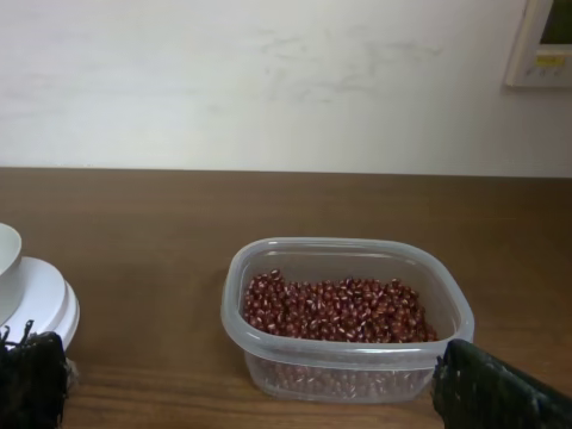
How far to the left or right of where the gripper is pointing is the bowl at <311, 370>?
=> right: 3.3 centimetres
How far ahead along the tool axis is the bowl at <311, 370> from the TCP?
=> 10.4 centimetres
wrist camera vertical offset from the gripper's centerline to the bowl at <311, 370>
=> down: 11.4 centimetres
